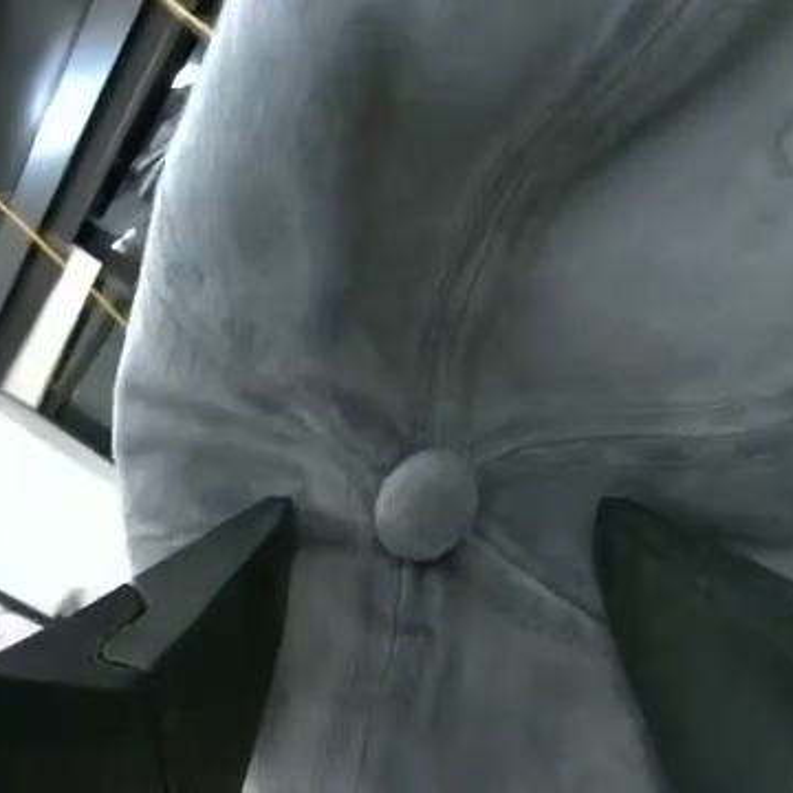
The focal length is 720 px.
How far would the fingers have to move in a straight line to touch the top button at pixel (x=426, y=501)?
1.0 centimetres
